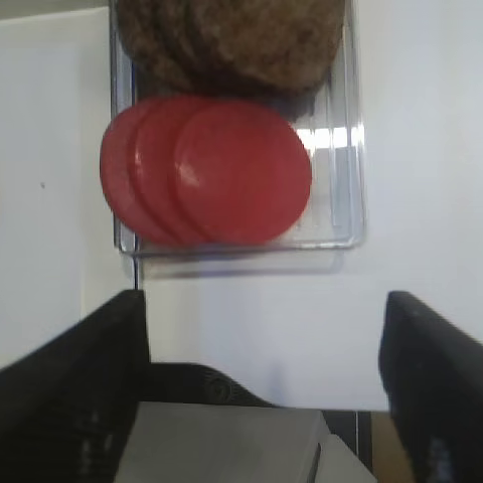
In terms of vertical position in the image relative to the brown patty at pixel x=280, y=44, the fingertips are further down.
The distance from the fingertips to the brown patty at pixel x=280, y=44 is 18.8 centimetres.
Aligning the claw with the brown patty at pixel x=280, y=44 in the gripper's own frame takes 0.9 centimetres right and 6.1 centimetres up.
